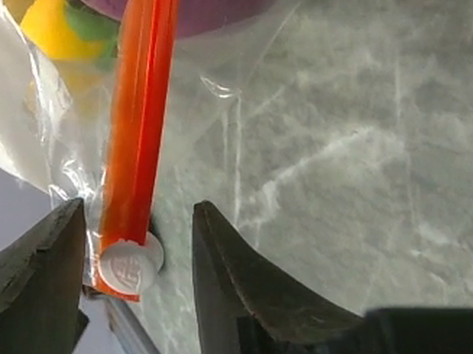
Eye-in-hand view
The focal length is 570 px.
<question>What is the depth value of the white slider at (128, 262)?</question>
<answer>13.0 cm</answer>
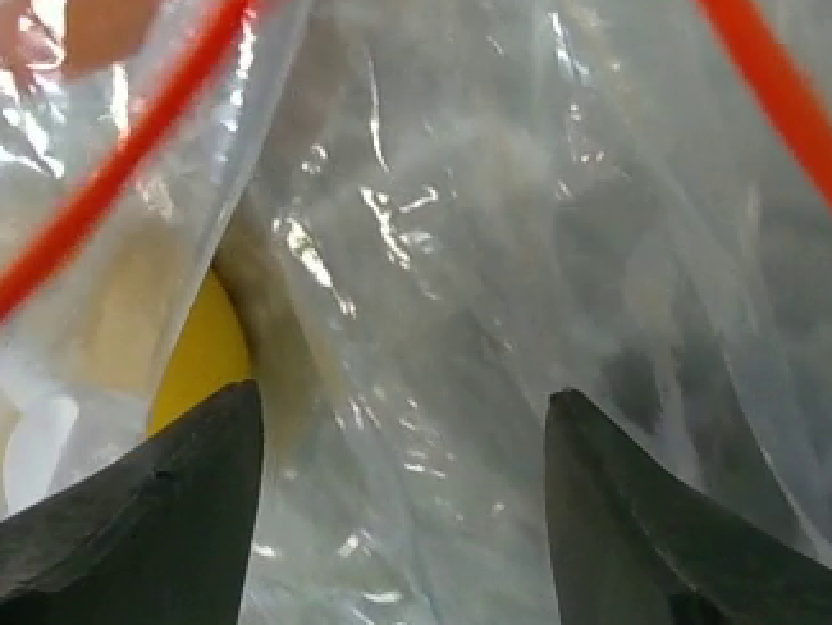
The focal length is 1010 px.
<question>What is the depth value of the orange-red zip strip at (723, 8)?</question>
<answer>11.2 cm</answer>
